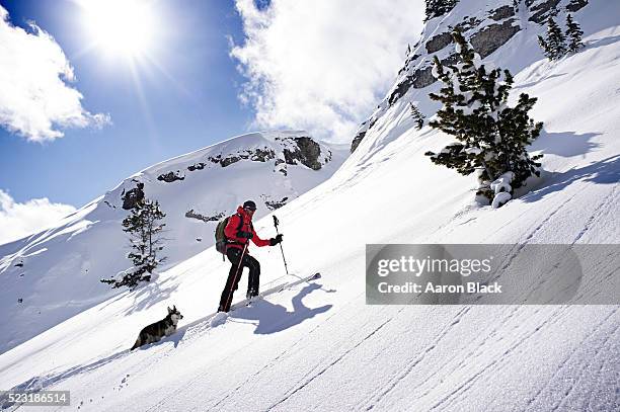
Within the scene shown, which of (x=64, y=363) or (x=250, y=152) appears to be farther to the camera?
(x=250, y=152)

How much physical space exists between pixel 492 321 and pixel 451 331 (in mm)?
406

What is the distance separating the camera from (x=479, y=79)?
661 centimetres

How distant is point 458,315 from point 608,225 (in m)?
2.22

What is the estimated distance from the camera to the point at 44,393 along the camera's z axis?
5863mm

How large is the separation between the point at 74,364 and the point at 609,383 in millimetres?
8966

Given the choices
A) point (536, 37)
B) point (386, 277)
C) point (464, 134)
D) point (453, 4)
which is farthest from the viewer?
point (453, 4)

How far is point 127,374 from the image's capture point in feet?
17.0

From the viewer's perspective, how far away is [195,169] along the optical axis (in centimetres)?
6675

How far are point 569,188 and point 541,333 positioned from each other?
357cm

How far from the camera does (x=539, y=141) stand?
8.67 m

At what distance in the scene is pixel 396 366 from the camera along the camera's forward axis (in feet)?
9.95

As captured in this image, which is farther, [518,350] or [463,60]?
[463,60]

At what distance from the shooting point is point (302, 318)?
4820 mm

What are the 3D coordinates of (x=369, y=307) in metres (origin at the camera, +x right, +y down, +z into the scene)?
(0.78, 1.33, 4.27)

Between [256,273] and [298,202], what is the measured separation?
616 inches

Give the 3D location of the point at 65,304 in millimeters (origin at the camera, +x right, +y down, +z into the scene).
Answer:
(-26542, 10661, 35156)

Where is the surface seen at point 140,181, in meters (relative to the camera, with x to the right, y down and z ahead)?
(-32.38, -4.64, 61.84)

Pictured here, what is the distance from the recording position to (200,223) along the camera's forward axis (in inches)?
1989

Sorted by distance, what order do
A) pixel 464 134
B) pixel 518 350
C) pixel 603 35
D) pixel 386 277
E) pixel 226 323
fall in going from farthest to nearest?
pixel 603 35 > pixel 464 134 > pixel 226 323 > pixel 386 277 > pixel 518 350

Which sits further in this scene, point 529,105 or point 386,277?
point 529,105

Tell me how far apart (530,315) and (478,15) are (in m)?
66.7

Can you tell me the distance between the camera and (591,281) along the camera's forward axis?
3.20 m
